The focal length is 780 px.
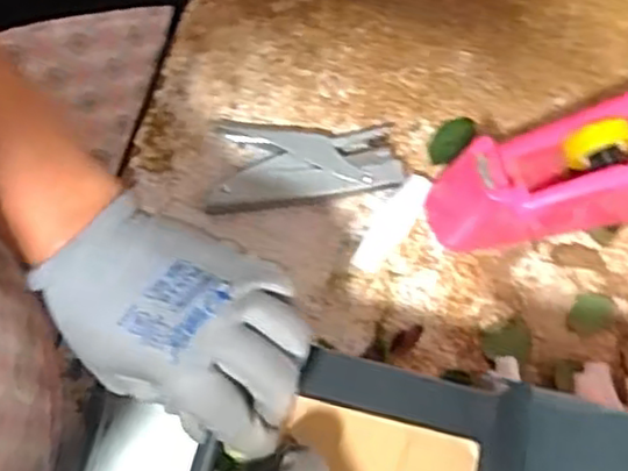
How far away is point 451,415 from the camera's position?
1.503ft

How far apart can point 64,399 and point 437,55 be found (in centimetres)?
40.2

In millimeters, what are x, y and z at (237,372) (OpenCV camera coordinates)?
(-36, 64, 382)

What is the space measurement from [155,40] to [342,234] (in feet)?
0.736

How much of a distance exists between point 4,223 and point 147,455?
0.242m

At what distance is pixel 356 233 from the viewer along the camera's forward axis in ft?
2.030

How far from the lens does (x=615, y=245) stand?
625 millimetres

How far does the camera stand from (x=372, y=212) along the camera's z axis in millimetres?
625

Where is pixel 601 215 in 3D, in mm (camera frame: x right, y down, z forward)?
(226, -17, 614)

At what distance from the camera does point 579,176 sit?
561 mm

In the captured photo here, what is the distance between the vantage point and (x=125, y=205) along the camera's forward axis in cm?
40.0

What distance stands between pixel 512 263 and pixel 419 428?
0.677ft

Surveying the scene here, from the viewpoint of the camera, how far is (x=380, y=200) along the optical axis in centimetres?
62.4

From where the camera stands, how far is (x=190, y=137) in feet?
2.077

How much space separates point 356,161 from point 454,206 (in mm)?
84

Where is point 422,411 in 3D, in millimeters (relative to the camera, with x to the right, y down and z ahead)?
(62, 98, 461)

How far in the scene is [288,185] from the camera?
0.606m
